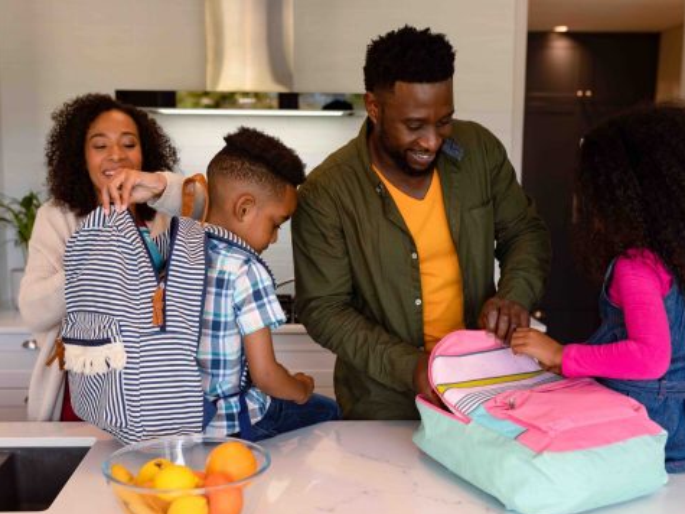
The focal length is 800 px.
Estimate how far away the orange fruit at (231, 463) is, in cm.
100.7
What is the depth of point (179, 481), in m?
0.939
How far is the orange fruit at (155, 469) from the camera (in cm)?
100.6
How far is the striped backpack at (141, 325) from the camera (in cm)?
115.1
